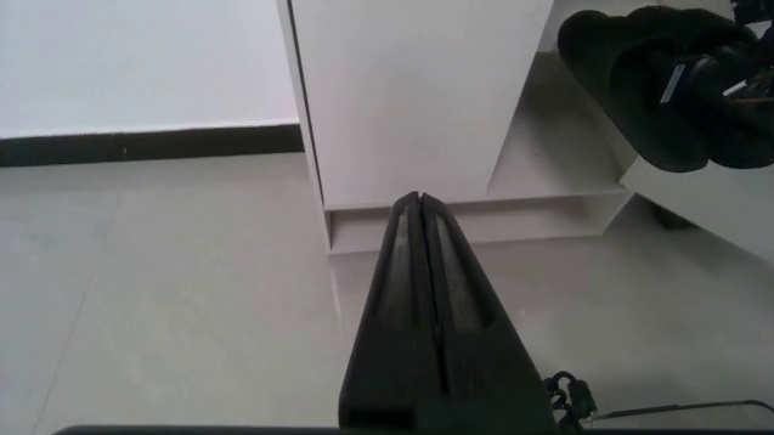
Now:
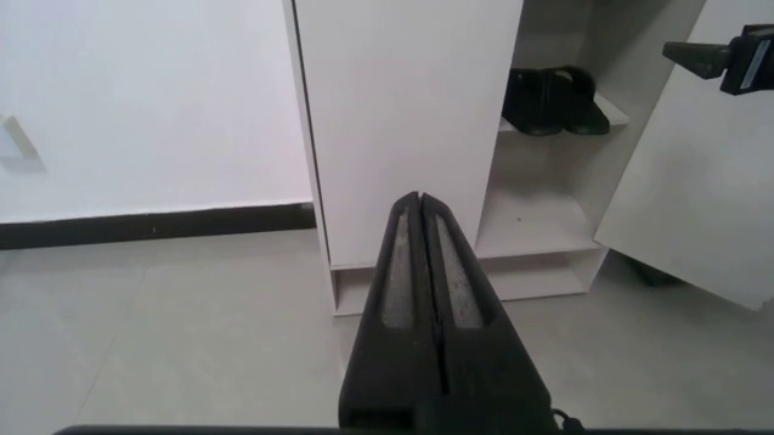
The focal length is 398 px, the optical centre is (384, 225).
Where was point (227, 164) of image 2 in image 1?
[201, 78]
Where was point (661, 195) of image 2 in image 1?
hidden
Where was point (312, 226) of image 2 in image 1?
[302, 153]
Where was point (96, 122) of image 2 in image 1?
[28, 18]
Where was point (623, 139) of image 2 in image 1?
hidden
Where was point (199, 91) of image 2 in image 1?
out of view
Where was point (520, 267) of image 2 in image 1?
[531, 205]
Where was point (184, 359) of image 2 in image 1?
[168, 298]
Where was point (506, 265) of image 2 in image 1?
[518, 205]
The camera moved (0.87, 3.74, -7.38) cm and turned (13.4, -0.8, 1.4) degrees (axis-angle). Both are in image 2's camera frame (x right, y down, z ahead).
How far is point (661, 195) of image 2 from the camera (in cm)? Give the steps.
In image 1: hidden, so can't triangulate
Depth by eye ≈ 52.2 cm
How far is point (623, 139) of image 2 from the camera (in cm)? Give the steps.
In image 1: hidden, so can't triangulate
Depth by eye ≈ 53.7 cm
